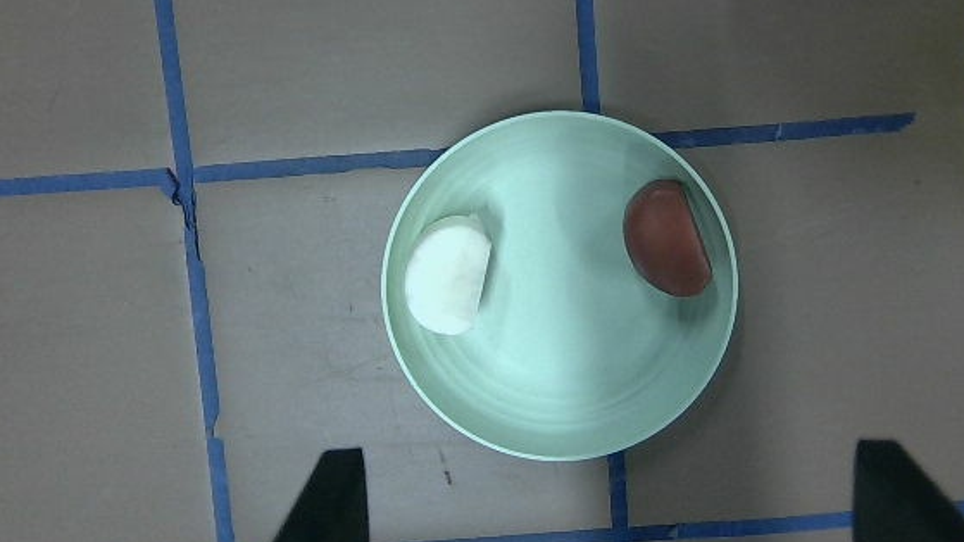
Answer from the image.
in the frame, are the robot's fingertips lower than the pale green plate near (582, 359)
yes
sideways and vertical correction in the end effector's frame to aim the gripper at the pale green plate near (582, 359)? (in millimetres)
right by 9 / down by 84
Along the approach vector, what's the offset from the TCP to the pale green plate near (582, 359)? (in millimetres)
308
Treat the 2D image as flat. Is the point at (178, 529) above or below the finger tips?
below
